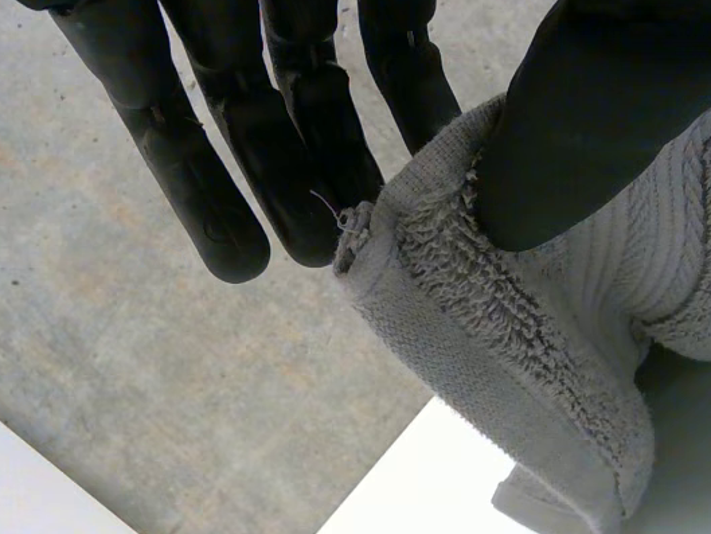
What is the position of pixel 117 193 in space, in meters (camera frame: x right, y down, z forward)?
(-0.284, -0.088, 0.641)

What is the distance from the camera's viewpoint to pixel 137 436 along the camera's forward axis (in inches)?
25.08

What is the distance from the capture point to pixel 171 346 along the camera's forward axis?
0.645 meters

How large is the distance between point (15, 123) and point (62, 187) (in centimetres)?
9.0

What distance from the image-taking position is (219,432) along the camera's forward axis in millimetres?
650

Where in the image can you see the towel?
[536,336]

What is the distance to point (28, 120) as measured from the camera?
2.067ft

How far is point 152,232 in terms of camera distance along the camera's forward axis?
645 mm

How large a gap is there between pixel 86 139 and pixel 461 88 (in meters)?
0.476

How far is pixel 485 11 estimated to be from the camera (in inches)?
28.11

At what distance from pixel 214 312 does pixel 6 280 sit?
0.779ft

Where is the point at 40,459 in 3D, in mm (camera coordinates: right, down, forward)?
(-354, 217, 601)

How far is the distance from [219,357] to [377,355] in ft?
0.643

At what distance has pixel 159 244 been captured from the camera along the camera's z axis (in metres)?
0.646

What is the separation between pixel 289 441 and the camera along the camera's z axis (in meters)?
0.661
